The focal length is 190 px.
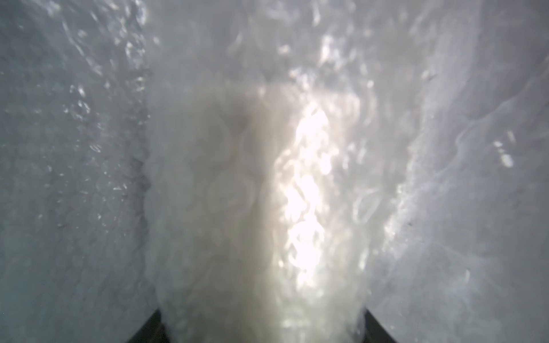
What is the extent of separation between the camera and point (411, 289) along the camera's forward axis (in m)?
0.083

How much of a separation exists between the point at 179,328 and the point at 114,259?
61 mm

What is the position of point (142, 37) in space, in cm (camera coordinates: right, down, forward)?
(-4.8, -4.9, 7.4)

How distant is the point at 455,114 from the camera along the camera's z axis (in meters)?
0.068

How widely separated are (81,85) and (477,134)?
0.512ft

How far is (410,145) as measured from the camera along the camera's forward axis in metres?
0.073

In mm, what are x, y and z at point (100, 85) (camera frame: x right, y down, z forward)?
(-70, -34, 80)

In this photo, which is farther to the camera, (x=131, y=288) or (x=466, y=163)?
(x=131, y=288)

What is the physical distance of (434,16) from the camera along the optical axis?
2.48 inches

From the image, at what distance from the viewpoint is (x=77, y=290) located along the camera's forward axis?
0.359 ft

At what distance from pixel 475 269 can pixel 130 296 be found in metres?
0.163

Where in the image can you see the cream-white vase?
[260,207]

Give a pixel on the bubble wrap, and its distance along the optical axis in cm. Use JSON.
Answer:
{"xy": [445, 177], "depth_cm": 7.3}

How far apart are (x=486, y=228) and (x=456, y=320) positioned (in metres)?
0.041

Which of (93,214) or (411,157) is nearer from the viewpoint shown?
(411,157)

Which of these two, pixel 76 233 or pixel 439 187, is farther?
pixel 76 233

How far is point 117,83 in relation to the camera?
7.9 centimetres

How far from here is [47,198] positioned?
0.097 metres

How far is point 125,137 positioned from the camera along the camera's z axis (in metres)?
0.084
